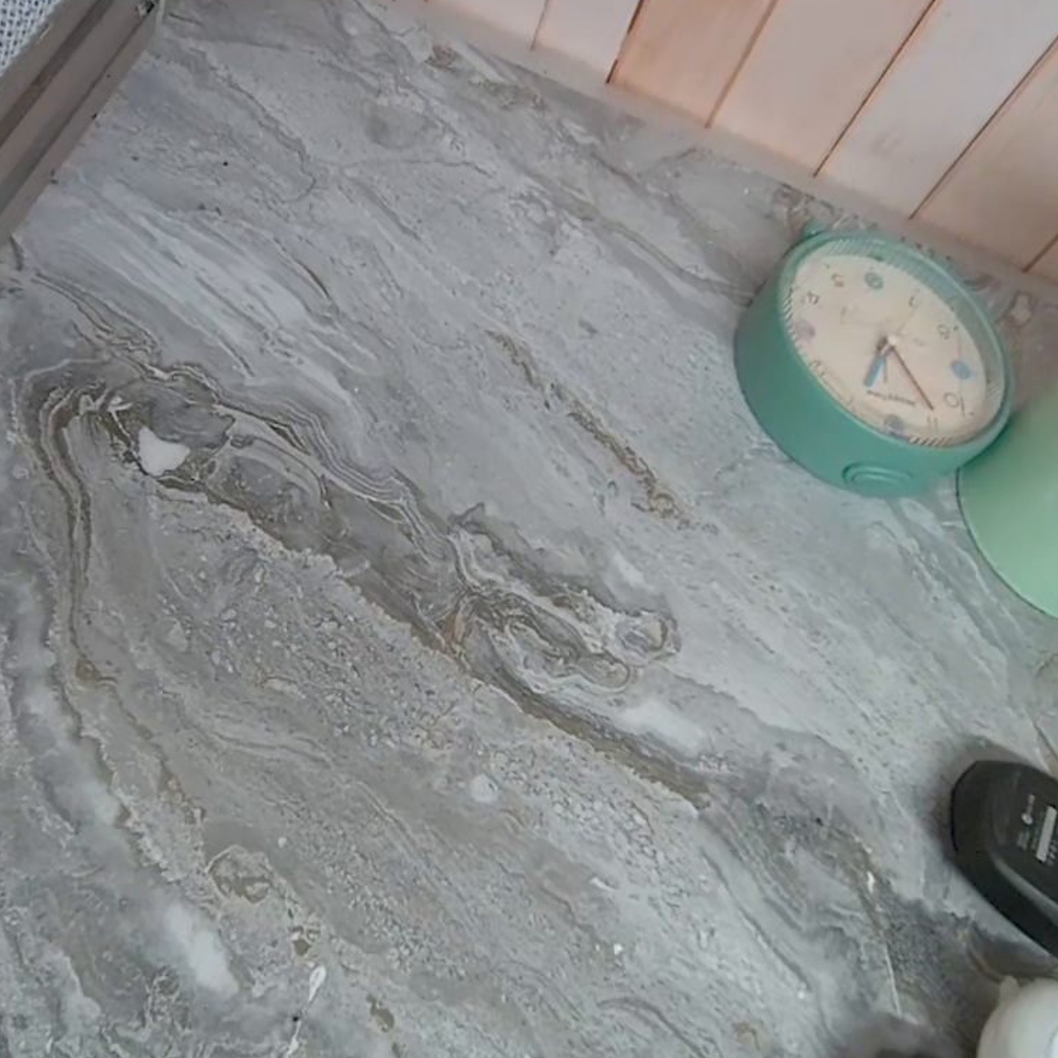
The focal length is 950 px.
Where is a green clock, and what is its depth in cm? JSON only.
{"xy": [872, 362], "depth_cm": 43.8}
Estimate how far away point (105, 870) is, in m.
0.314
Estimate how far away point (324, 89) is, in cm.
48.5
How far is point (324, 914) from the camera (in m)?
0.322
